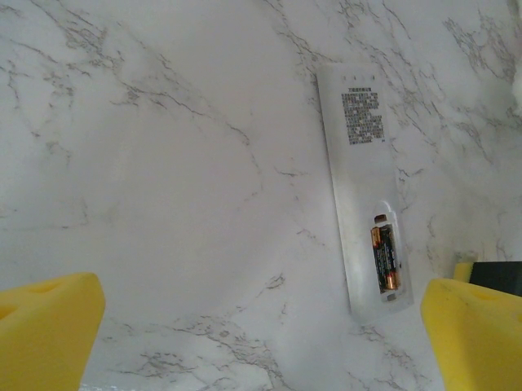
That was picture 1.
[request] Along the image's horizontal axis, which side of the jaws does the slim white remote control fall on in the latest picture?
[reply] Right
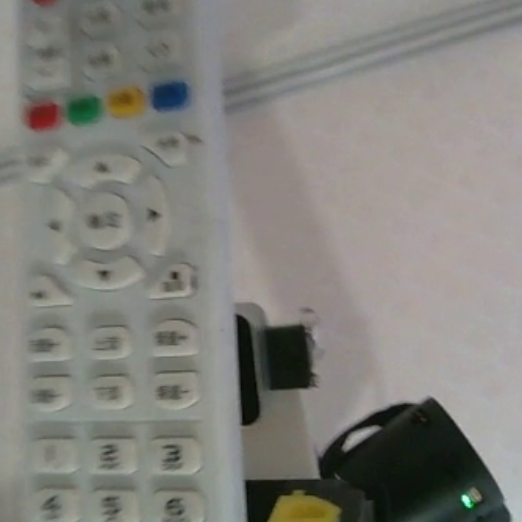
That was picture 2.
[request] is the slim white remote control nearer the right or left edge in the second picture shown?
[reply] Left
